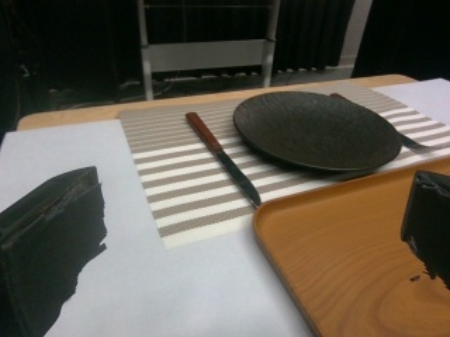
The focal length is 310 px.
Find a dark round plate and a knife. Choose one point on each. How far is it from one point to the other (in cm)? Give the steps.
Dark round plate: pixel (314, 129), depth ≈ 40.8 cm
Knife: pixel (241, 180), depth ≈ 31.8 cm
Offset in the image plane ≈ 12.1 cm
Depth offset = 40.8 − 31.8 = 9.0 cm
Total distance = √(offset in the image plane² + depth offset²) = √(12.1² + 9.0²) = 15.1 cm
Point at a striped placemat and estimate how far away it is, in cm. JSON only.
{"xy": [201, 209], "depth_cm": 28.5}
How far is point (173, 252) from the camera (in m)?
0.244
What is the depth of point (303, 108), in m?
0.448
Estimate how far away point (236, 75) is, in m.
2.410
